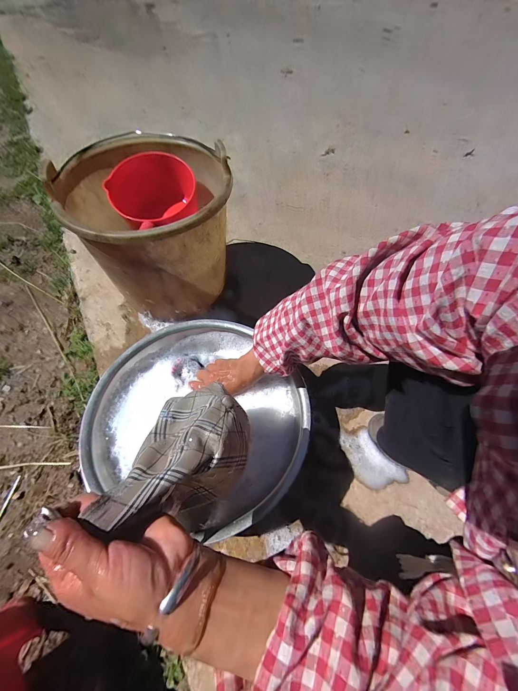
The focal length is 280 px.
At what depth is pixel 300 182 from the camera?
104.3 centimetres

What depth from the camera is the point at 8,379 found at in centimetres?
63.8

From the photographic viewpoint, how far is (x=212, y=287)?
2.138 ft

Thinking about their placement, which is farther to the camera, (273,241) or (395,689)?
(273,241)

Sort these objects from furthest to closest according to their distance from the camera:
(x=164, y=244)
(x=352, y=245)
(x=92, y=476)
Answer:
(x=352, y=245) → (x=164, y=244) → (x=92, y=476)

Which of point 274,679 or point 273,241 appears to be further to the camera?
point 273,241

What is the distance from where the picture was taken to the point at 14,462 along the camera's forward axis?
0.55m

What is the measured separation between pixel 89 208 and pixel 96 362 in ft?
1.10

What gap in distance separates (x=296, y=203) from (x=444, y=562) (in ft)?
3.26

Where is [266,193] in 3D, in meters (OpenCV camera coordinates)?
(0.028, -0.554, 1.009)

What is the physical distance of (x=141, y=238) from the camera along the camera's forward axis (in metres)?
0.45

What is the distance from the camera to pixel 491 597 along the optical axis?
0.15 meters

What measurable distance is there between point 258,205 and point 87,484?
93.9 cm

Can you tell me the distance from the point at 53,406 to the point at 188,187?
1.895 feet

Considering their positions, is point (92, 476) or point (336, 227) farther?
point (336, 227)

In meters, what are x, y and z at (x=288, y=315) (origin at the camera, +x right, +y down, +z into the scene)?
(0.038, -0.039, 0.365)

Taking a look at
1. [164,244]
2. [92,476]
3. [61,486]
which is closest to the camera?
[92,476]

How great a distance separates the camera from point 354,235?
2.906 ft

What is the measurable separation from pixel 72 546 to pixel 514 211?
13.56 inches

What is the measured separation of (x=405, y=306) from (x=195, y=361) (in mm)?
419

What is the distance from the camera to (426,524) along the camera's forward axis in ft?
1.57

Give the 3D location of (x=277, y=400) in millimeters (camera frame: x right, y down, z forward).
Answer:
(33, 100, 506)

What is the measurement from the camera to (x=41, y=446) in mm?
566
